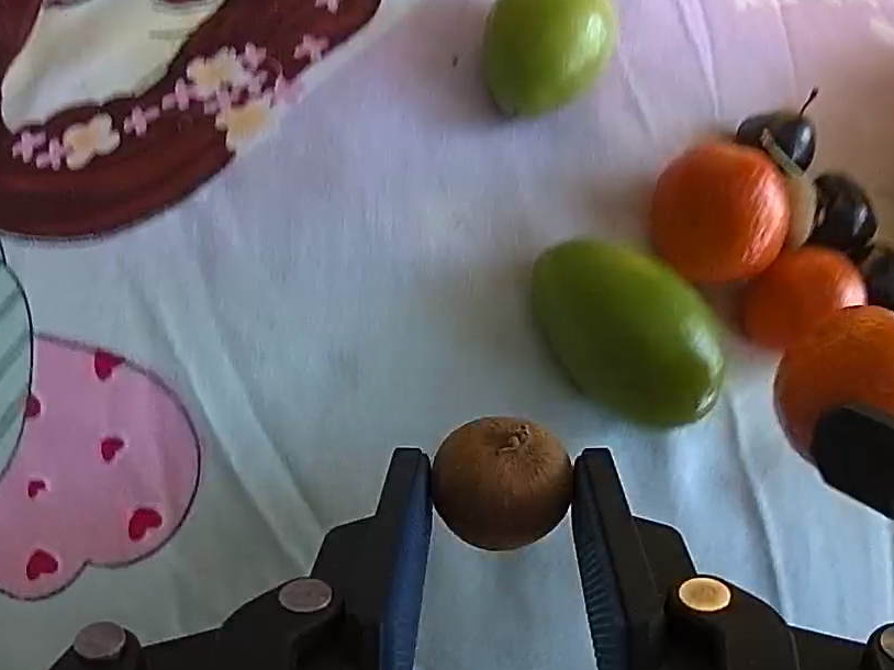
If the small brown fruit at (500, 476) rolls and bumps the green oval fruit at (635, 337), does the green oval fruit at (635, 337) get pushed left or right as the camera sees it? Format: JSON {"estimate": "right"}
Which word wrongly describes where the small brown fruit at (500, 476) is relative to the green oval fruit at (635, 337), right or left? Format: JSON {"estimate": "right"}
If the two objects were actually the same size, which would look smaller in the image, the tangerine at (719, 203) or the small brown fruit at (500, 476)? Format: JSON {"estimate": "the tangerine"}
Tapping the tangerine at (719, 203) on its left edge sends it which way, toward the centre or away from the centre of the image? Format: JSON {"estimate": "away from the centre"}
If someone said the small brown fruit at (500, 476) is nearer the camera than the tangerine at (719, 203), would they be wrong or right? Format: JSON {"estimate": "right"}
